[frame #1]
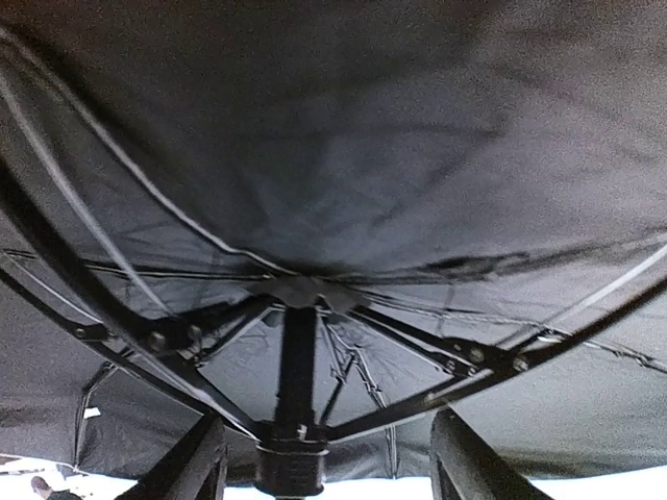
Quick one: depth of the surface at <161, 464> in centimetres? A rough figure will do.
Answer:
roughly 6 centimetres
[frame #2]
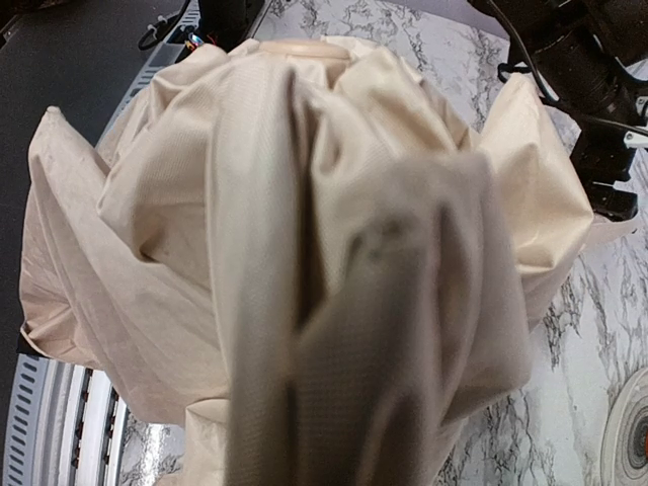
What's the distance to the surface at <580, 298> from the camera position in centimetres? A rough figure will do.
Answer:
roughly 31 centimetres
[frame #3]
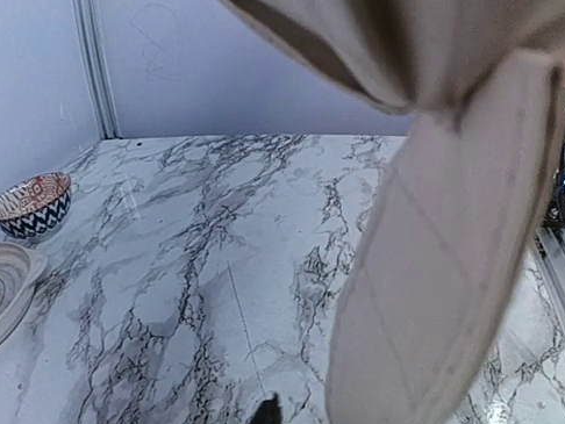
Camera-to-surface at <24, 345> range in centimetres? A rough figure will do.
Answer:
roughly 29 centimetres
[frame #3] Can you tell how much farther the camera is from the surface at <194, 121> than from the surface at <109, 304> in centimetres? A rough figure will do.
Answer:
roughly 43 centimetres
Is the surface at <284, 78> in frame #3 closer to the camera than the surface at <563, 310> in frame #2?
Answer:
no
